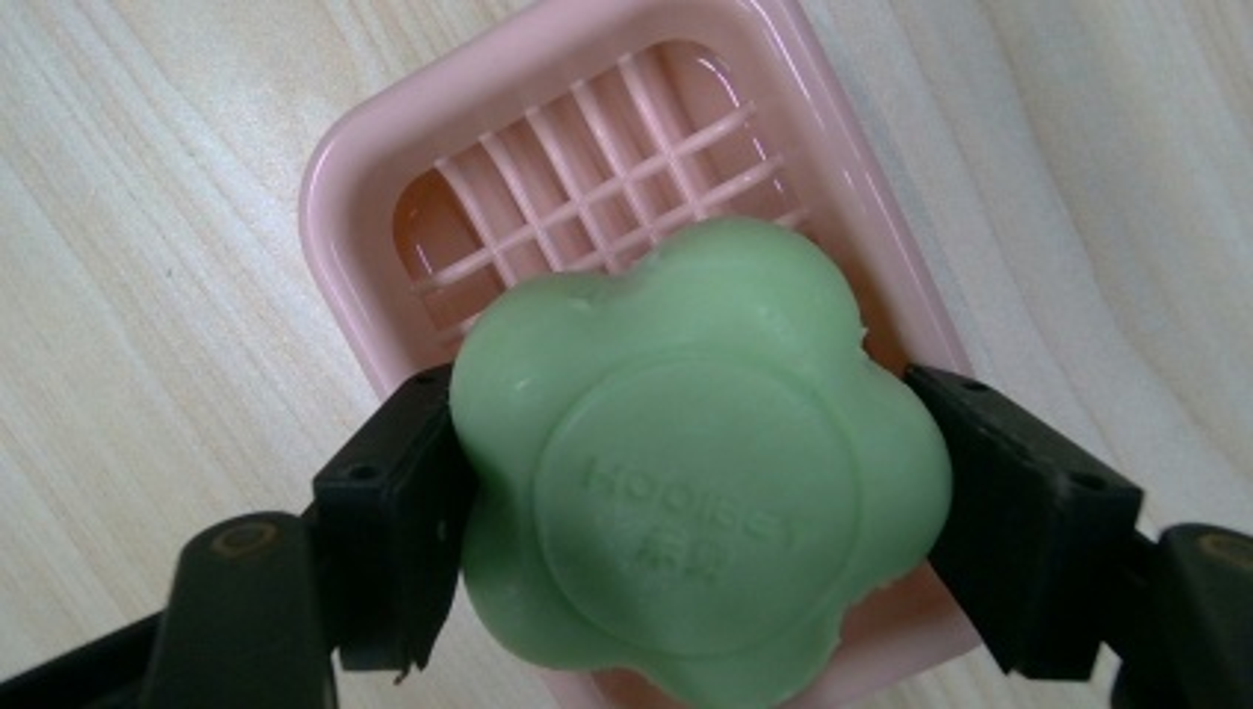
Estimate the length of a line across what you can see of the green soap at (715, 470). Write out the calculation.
True size: about 5.5 cm
Edges: (466, 555), (916, 402)
Apparent size = sqrt((916 - 466)^2 + (555 - 402)^2) = 475 px
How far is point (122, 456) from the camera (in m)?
0.142
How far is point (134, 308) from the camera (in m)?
0.137
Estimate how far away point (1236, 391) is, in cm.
12.6
